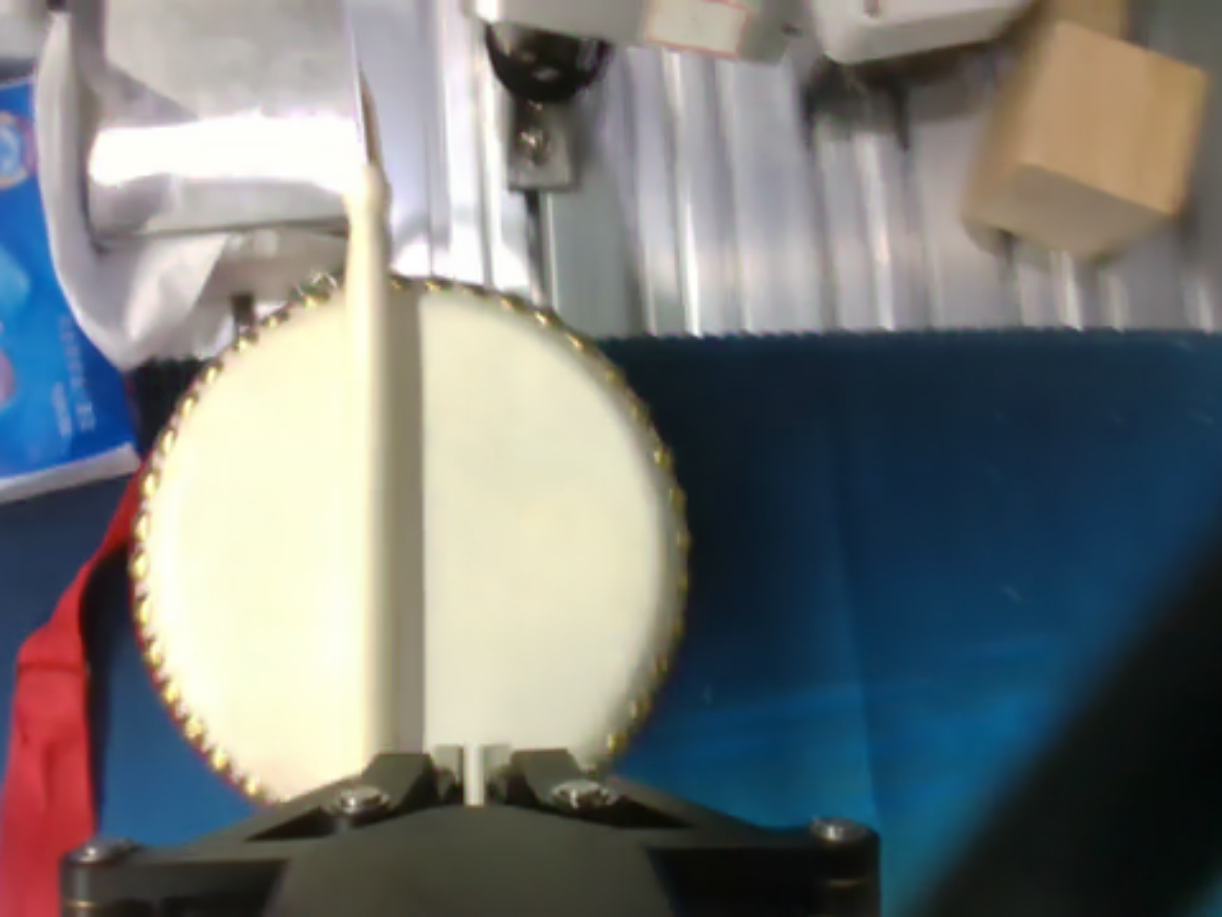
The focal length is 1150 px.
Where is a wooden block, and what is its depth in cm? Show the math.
Location: (1083, 133)
Edge pixels: (988, 113), (1189, 177)
Size in pixels = √((1189 − 988)² + (177 − 113)²) = 211 px
Real size ≈ 8.0 cm
Depth = focal length × real size ÷ size in pixels = 1150 × 8.0 ÷ 211 = 43.6 cm
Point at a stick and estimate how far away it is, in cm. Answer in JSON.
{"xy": [367, 485], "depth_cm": 32.7}
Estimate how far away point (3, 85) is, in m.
0.42
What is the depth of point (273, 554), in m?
0.33
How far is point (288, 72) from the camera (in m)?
0.44
